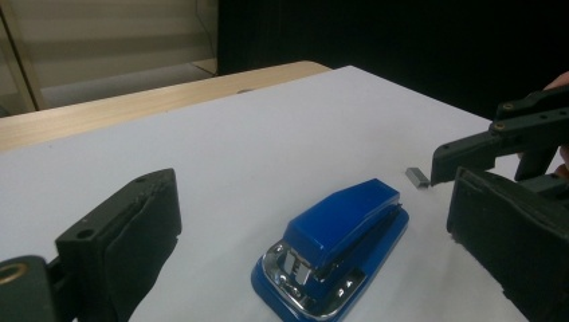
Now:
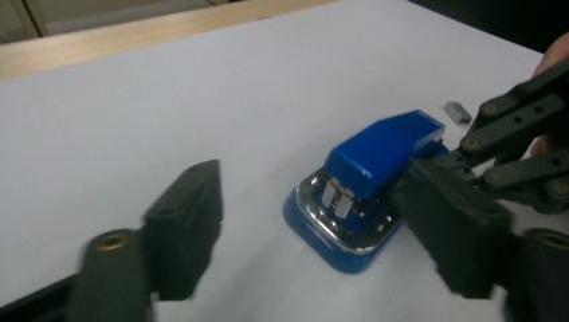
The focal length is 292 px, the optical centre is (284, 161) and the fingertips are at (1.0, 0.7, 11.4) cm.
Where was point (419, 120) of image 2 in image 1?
[375, 188]
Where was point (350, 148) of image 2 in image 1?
[305, 221]
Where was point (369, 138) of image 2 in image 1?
[323, 211]
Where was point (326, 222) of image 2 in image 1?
[290, 289]
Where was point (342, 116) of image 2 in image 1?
[311, 184]
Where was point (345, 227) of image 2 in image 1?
[308, 293]
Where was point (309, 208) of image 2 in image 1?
[274, 275]
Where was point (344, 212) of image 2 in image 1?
[303, 279]
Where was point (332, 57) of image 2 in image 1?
[303, 127]
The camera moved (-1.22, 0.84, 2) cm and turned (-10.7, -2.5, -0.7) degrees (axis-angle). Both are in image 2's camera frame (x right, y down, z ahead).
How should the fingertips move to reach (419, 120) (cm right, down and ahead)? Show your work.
Match in image 1: (375, 188)
Lens distortion: small
With the camera's turn undone = (375, 188) rotated by (10.7, 2.5, 0.7) degrees = (389, 135)
Disparity in x = 389 − 419 = -30 px
Pixels from centre = 389 − 284 = 105 px
Depth = (focal length × move right − pixels from centre × move ahead) / disparity = (292 × (-1.22) − 105 × 2) / (-30) = (-356.24 − 210) / (-30) = -566.24 / (-30) = 18.9 cm
Right of the camera = (x − centre x) × depth / focal length = (419 − 284) × 18.9 / 292 = 8.7 cm
Down from the camera = (y − centre y) × depth / focal length = (120 − 161) × 18.9 / 292 = -2.7 cm
From the fingertips = (right, down, depth) − fingertips = (8.7, -2.7, 18.9) − (1.0, 0.7, 11.4) = (7.7, -3.4, 7.5) cm
Between the fingers? no
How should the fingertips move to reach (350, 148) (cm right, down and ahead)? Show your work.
Match in image 1: (305, 221)
Lens distortion: small
With the camera's turn undone = (305, 221) rotated by (10.7, 2.5, 0.7) degrees = (317, 166)
Disparity in x = 317 − 350 = -33 px
Pixels from centre = 317 − 284 = 33 px
Depth = (focal length × move right − pixels from centre × move ahead) / disparity = (292 × (-1.22) − 33 × 2) / (-33) = (-356.24 − 66) / (-33) = -422.24 / (-33) = 12.8 cm
Right of the camera = (x − centre x) × depth / focal length = (350 − 284) × 12.8 / 292 = 2.9 cm
Down from the camera = (y − centre y) × depth / focal length = (148 − 161) × 12.8 / 292 = -0.6 cm
From the fingertips = (right, down, depth) − fingertips = (2.9, -0.6, 12.8) − (1.0, 0.7, 11.4) = (1.9, -1.3, 1.4) cm
Between the fingers? no
